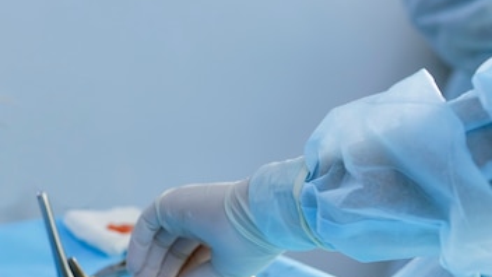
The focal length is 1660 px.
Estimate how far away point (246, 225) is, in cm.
156.1
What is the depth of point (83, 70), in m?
2.03
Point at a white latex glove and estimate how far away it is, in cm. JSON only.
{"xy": [196, 244], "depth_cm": 164.3}
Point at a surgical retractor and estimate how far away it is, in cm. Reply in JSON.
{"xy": [56, 246], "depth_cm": 170.7}
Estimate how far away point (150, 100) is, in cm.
212.6
